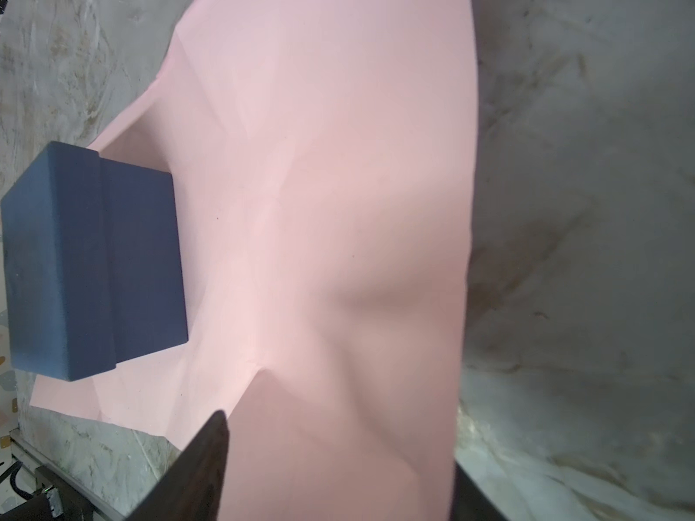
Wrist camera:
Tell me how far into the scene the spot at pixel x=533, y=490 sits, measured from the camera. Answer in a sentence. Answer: The spot at pixel x=533, y=490 sits about 11.5 cm away.
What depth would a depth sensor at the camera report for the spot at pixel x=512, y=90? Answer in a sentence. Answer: It's 11.3 cm away.
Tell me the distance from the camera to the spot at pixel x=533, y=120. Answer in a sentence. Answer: I'd say 11.1 cm.
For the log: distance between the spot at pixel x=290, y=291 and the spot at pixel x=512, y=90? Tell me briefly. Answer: Just about 12.1 cm.
